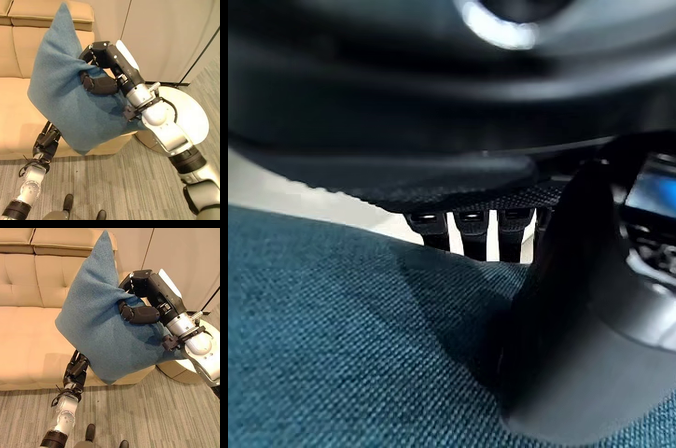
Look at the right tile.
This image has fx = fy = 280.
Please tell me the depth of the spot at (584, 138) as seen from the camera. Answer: 5 centimetres
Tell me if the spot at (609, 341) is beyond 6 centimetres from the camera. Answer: No
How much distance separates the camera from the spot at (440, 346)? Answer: 8 centimetres
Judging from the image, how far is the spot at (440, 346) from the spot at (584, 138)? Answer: 6 centimetres
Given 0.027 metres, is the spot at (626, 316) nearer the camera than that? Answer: No
